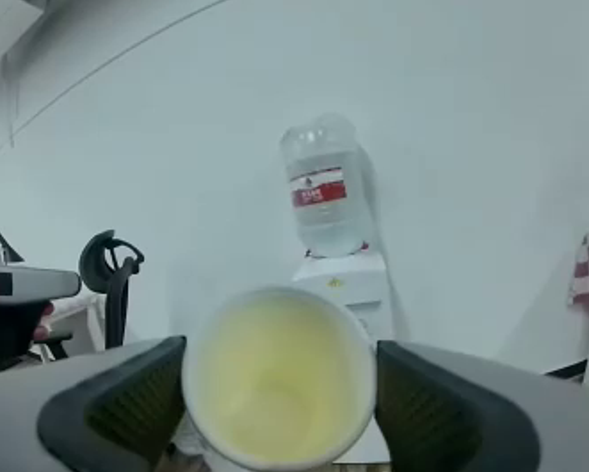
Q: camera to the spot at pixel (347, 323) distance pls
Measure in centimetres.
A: 9.9 cm
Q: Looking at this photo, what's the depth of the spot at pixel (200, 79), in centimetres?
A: 103.3 cm
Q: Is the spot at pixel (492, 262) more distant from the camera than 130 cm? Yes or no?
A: no
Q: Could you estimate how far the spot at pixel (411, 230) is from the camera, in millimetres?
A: 967 mm
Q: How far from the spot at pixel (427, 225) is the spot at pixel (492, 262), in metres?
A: 0.305 m
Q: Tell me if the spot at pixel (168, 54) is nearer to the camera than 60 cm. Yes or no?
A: no
